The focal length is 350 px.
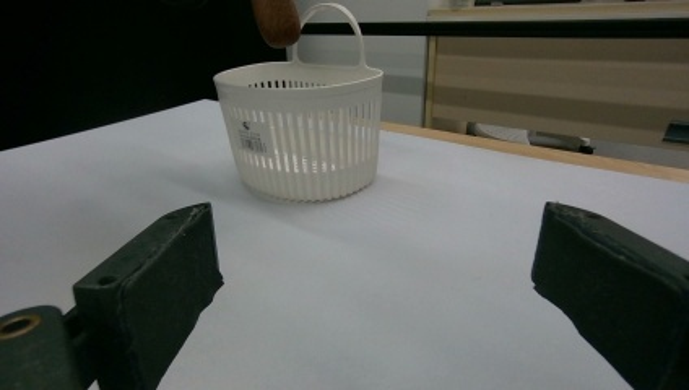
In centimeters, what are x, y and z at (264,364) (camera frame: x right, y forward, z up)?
(-3.9, 17.3, -8.4)

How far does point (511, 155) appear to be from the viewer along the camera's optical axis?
392 millimetres

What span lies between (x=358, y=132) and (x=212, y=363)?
0.198 metres

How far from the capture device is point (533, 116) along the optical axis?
131.5 cm

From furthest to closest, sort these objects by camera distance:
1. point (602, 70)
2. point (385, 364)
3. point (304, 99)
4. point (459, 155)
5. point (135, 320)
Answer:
1. point (602, 70)
2. point (459, 155)
3. point (304, 99)
4. point (385, 364)
5. point (135, 320)

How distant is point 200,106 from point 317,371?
0.590 metres

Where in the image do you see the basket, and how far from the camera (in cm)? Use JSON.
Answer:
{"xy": [301, 138], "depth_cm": 28.4}

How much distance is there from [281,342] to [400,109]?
1.488 m

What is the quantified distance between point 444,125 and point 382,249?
145.1 centimetres

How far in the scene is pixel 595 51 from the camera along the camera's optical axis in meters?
1.115

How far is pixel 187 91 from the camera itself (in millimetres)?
1041

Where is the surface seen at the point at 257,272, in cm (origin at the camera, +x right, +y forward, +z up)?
(-5.7, 23.5, -5.2)

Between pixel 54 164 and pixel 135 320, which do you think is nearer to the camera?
pixel 135 320

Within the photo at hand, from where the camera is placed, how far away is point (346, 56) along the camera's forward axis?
1610 mm

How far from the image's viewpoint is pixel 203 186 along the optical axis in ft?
1.153

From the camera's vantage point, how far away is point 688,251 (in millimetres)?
234

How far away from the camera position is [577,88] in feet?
3.917

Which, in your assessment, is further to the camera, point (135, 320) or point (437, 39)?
point (437, 39)
